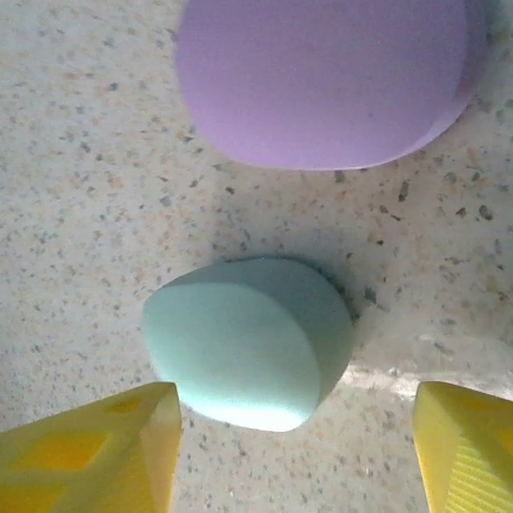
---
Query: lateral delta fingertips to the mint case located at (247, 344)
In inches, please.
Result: 0.4 in left.
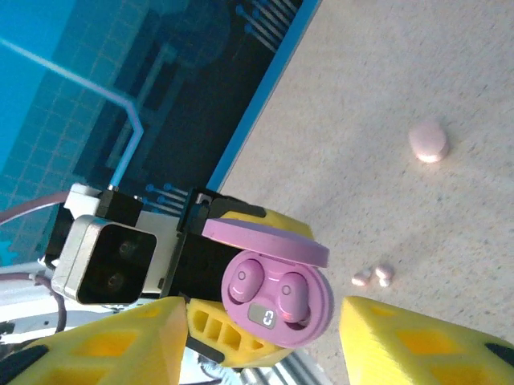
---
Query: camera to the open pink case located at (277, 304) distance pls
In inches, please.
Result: ~5.7 in.
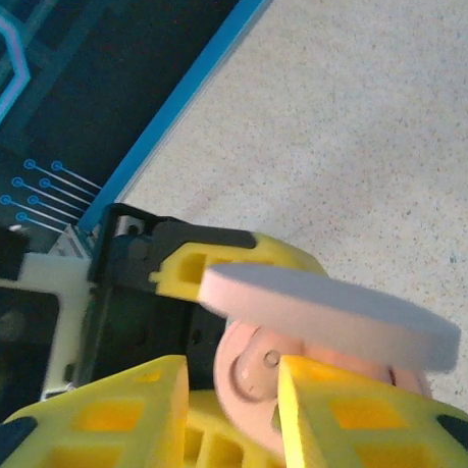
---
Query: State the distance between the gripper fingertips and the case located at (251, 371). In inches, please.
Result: ~0.8 in.
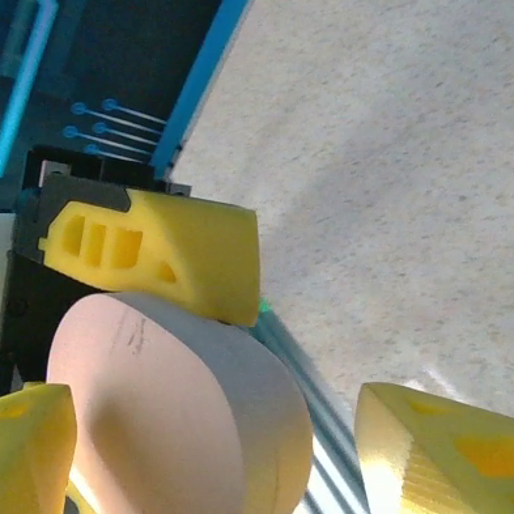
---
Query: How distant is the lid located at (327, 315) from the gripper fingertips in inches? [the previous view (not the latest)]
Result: ~1.1 in.
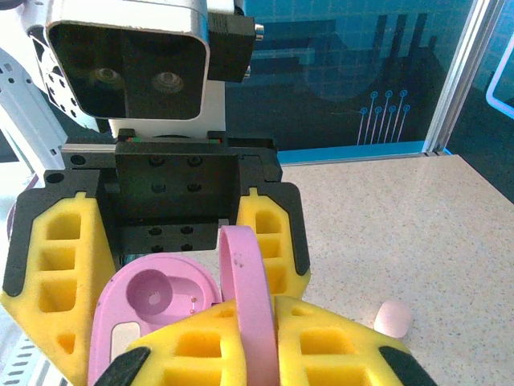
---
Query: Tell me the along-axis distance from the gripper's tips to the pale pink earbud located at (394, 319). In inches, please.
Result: ~9.3 in.
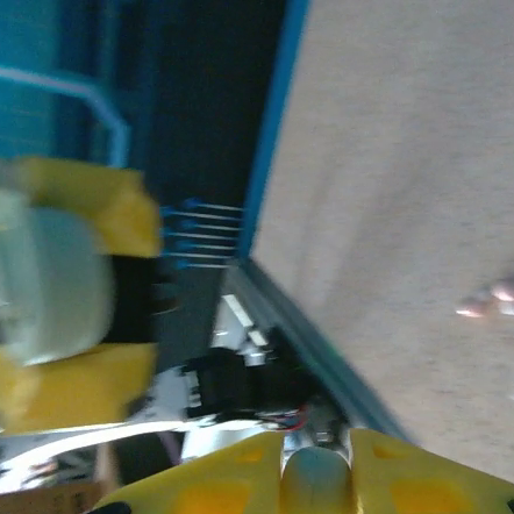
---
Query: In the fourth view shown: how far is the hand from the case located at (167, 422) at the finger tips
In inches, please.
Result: ~0.5 in.
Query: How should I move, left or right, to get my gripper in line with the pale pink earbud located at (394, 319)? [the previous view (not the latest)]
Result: Right.
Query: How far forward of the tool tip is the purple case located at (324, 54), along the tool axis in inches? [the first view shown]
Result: ~0.5 in.
